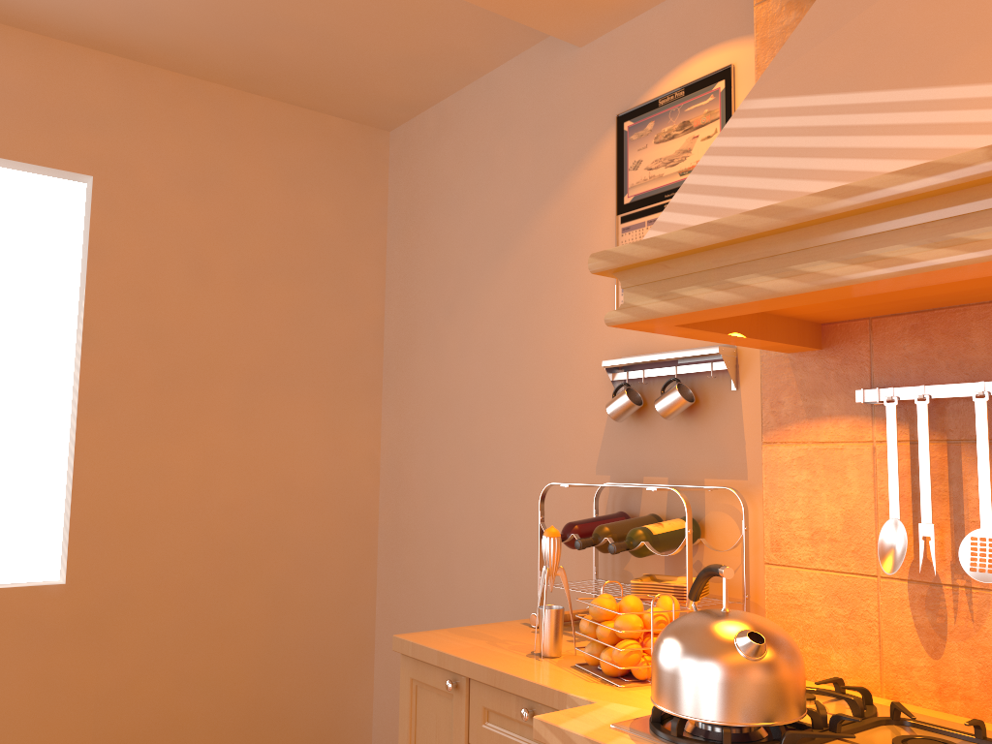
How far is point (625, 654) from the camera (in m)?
1.666
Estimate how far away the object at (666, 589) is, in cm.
201.4
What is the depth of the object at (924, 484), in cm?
153.1
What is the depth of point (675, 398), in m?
2.158
